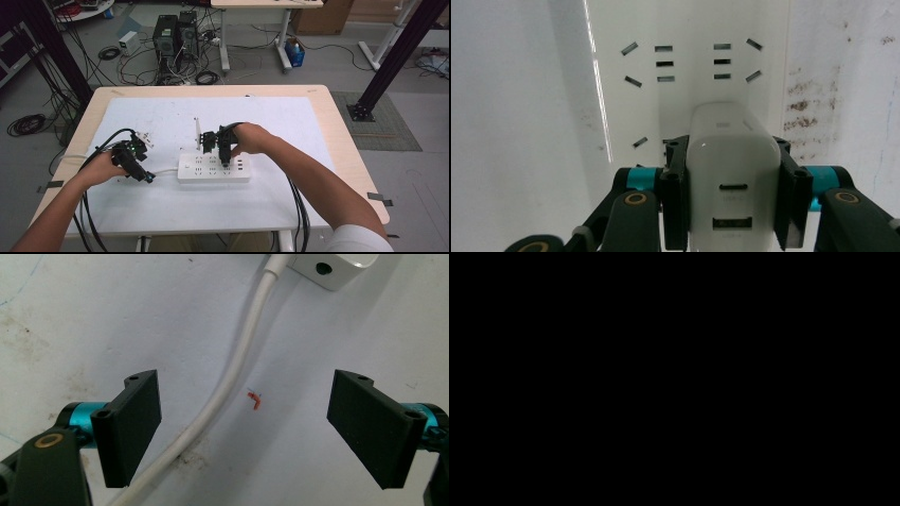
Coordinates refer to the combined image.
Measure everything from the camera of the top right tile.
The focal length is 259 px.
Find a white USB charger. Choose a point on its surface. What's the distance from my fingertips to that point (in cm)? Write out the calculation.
Where the fingertips would meet: pixel (718, 156), depth ≈ 11.2 cm
White USB charger: pixel (733, 200), depth ≈ 8.2 cm
Ahead = object depth - fingertip depth = 8.2 - 11.2 = -3.0 cm
Right of the fingertips ≈ 0.2 cm
Down from the fingertips ≈ 1.2 cm
Distance = sqrt(ahead^2 + right^2 + down^2) = sqrt((-3.0)^2 + 0.2^2 + 1.2^2) = 3.2 cm
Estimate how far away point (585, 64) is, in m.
0.135
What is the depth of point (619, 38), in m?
0.107
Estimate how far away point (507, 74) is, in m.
0.134
